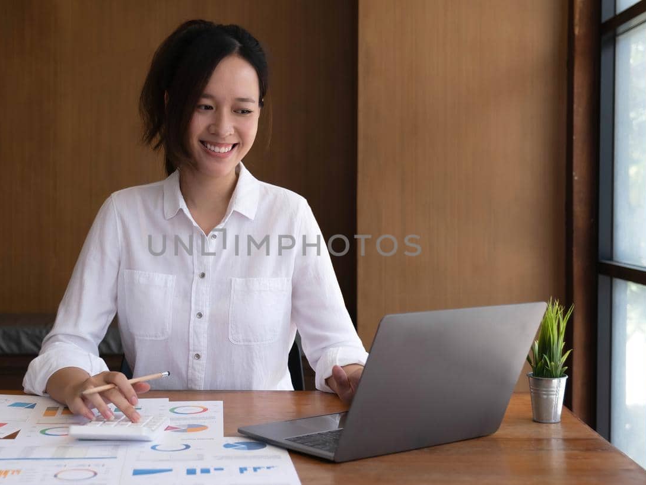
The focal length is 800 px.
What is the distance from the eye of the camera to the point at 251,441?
122 centimetres

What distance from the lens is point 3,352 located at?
3.37 m

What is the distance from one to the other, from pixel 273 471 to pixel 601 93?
8.04 ft

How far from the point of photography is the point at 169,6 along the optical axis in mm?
3817

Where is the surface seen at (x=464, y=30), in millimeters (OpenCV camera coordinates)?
(570, -854, 3260)

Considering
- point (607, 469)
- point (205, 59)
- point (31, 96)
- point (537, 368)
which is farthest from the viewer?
point (31, 96)

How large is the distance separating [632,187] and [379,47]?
44.6 inches

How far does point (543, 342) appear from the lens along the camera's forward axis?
1416 millimetres

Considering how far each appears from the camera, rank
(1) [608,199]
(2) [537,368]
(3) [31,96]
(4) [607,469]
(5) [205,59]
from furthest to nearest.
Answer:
(3) [31,96] → (1) [608,199] → (5) [205,59] → (2) [537,368] → (4) [607,469]

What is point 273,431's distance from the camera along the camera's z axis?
1.25 m

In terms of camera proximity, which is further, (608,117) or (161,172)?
(161,172)

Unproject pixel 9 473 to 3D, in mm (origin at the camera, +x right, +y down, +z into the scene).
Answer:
(-417, 307, 1045)

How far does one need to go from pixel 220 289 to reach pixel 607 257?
181 centimetres

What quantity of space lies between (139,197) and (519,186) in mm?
1837

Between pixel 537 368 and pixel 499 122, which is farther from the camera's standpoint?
pixel 499 122

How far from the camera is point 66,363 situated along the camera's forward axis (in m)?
1.50

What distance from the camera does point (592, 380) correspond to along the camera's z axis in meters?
3.06

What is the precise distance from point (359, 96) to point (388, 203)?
0.45m

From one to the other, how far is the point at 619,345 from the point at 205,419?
80.1 inches

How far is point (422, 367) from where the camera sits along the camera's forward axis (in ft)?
3.78

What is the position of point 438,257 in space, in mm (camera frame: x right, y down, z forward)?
(474, 61, 3314)

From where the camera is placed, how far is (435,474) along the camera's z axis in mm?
1110

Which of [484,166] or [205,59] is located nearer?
[205,59]
